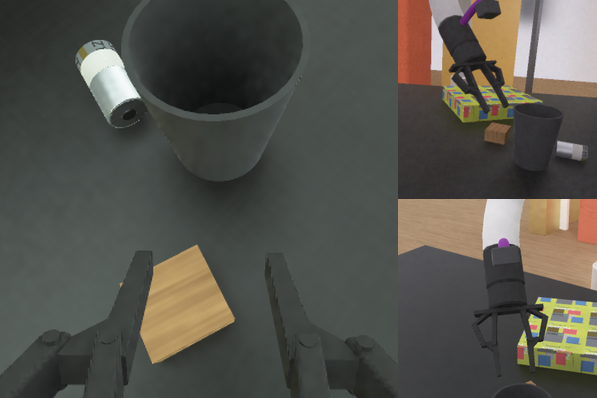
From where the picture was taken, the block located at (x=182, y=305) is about 0.192m away.
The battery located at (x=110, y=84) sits 0.233m from the camera.
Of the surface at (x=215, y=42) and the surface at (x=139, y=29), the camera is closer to the surface at (x=139, y=29).
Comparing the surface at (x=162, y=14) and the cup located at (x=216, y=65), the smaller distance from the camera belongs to the surface at (x=162, y=14).
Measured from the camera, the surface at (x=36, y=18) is 0.287m away.
